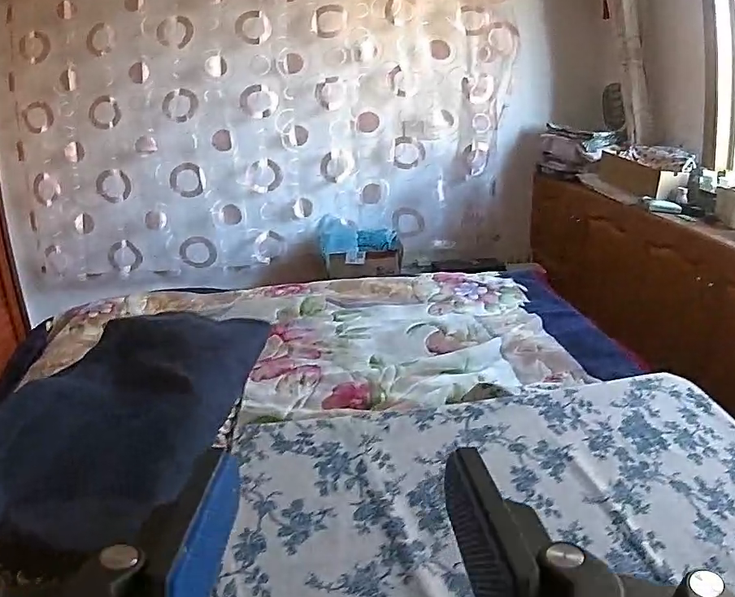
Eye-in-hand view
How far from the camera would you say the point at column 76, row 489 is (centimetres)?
That's 23.3 centimetres.
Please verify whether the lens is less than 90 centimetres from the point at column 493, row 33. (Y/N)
N
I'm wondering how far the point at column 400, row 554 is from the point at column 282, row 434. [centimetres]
Roughly 17.4 centimetres in a straight line.
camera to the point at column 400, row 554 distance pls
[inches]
It's roughly 12.8 inches from the lens.
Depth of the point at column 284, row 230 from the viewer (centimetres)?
Its depth is about 213.5 centimetres.
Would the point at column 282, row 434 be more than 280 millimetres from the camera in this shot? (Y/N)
Y
